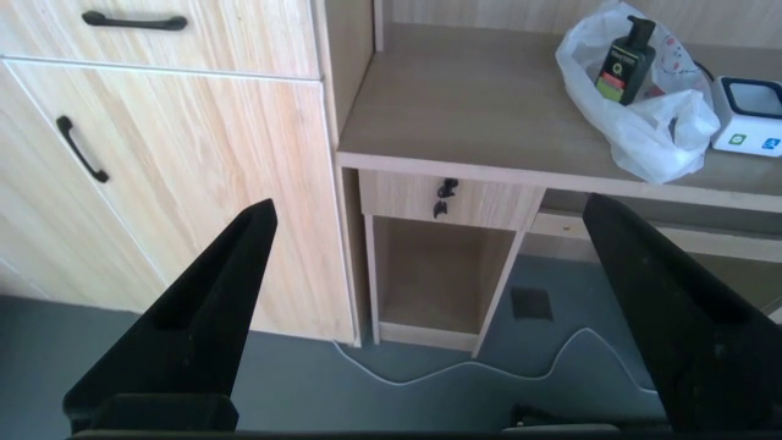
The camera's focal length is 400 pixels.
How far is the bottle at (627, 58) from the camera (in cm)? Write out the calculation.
Physical size: about 6.6 cm
Edge pixels: (609, 50), (649, 68)
Apparent size = sqrt((649 - 609)^2 + (68 - 50)^2) = 44 px
Depth = focal length * physical size / apparent size = 400 * 6.6 / 44 = 60.0 cm
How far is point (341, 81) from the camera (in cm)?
57.6
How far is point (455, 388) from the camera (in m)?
1.034
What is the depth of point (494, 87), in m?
0.704
